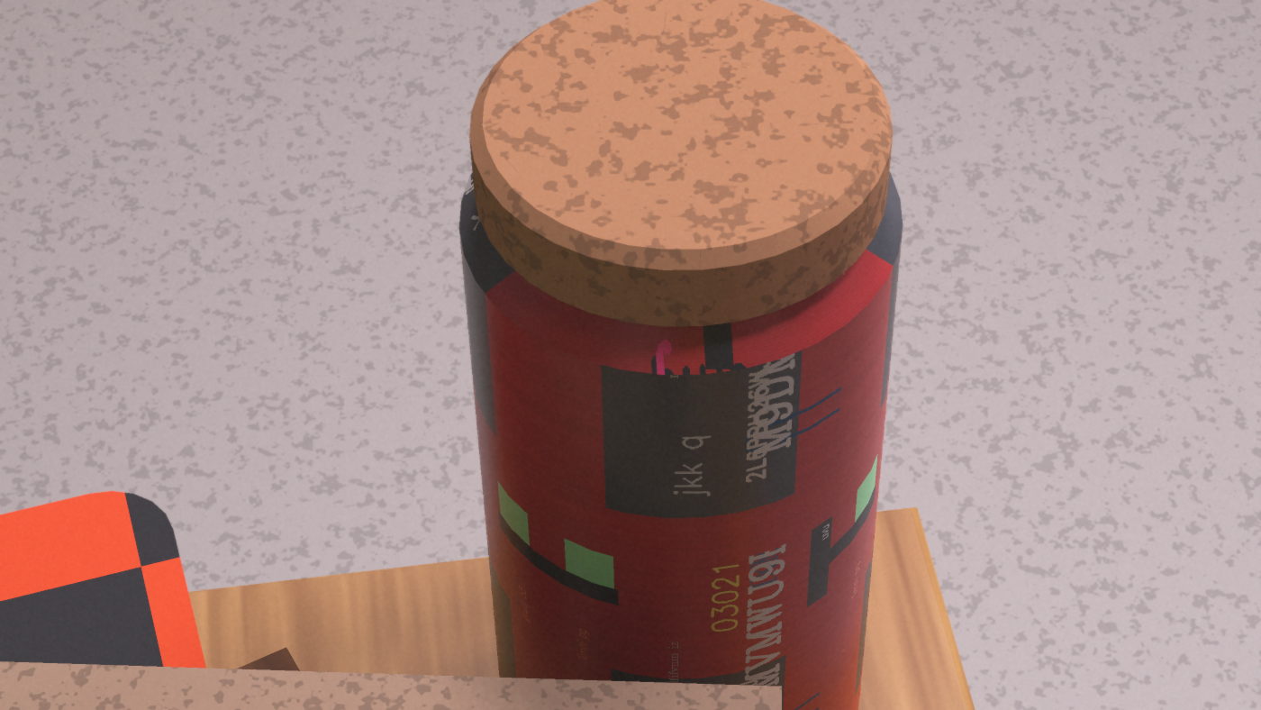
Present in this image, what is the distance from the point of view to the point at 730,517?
0.367m

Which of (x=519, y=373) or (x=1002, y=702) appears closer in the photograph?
(x=519, y=373)

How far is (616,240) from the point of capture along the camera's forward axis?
13.11 inches

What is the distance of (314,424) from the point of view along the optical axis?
4.960 ft

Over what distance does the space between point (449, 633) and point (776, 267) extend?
16.0cm

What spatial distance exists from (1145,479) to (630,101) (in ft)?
3.825

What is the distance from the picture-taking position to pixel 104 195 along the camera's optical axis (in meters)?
1.660

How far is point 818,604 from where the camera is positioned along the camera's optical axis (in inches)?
15.53

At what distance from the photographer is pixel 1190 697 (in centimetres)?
136.1

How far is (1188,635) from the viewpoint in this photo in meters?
1.390

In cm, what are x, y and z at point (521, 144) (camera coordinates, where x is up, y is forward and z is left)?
(3.0, 34.7, 1.6)

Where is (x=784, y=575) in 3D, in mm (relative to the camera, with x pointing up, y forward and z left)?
(-35, 382, -24)

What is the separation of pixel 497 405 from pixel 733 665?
0.061 m

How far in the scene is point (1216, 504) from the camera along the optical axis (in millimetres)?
1457

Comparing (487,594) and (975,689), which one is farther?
(975,689)

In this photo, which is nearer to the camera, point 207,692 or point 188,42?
point 207,692

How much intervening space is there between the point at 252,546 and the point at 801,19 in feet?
3.676
